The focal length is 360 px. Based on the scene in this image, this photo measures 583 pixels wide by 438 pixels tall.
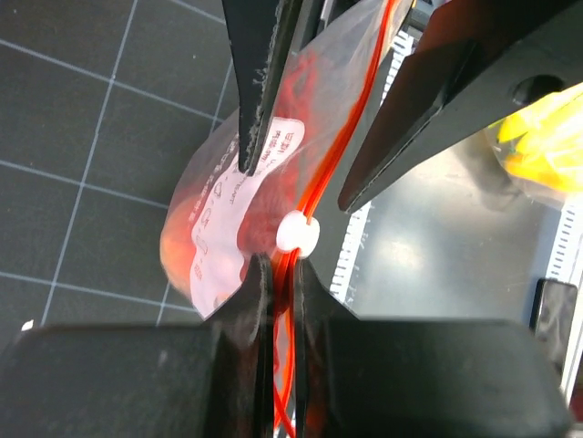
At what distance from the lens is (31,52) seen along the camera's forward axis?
1.113 ft

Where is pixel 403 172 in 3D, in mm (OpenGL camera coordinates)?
(35, 15, -113)

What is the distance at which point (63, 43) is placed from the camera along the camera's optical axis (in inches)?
13.65

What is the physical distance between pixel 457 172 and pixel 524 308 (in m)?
0.250

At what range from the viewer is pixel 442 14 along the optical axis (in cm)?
9.7

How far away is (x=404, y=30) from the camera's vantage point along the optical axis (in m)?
0.459

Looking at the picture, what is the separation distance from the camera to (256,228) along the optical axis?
0.156 m

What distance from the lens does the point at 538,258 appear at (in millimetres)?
558

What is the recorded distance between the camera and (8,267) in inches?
13.56

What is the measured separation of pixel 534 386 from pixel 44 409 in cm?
4.5

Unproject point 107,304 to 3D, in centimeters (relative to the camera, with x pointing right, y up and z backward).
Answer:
(-19.4, -8.8, -37.4)

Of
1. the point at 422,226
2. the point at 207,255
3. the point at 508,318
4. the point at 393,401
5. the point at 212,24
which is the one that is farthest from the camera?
the point at 508,318

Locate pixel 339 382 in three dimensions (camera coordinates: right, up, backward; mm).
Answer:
(4, -15, -33)

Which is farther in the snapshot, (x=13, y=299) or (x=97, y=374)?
(x=13, y=299)

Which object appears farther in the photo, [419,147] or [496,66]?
[419,147]

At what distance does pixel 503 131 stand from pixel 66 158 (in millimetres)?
524

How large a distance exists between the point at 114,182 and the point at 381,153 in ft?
1.094

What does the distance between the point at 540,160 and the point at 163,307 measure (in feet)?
1.637

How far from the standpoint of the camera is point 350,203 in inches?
5.27

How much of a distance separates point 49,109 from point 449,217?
49.5 centimetres

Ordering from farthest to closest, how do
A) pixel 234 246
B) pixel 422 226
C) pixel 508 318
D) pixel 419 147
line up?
1. pixel 508 318
2. pixel 422 226
3. pixel 234 246
4. pixel 419 147

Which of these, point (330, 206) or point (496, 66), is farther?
point (330, 206)

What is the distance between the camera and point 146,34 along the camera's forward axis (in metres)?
0.369
